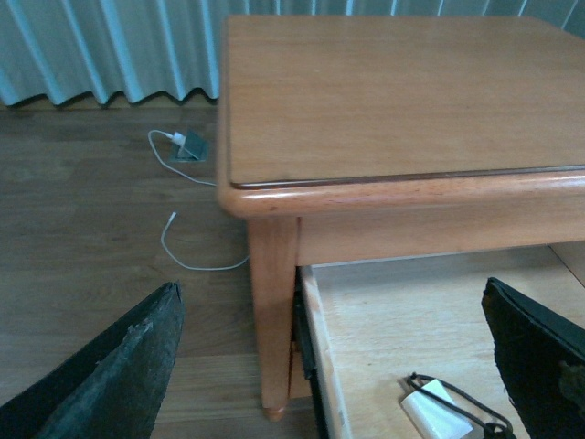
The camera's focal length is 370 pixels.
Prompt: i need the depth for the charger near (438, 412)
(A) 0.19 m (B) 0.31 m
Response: B

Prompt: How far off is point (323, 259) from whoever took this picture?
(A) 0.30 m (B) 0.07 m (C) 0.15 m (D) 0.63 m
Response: A

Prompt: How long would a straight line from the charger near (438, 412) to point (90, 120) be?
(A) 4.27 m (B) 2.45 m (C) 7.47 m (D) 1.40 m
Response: D

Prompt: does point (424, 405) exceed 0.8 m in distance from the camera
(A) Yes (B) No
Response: B

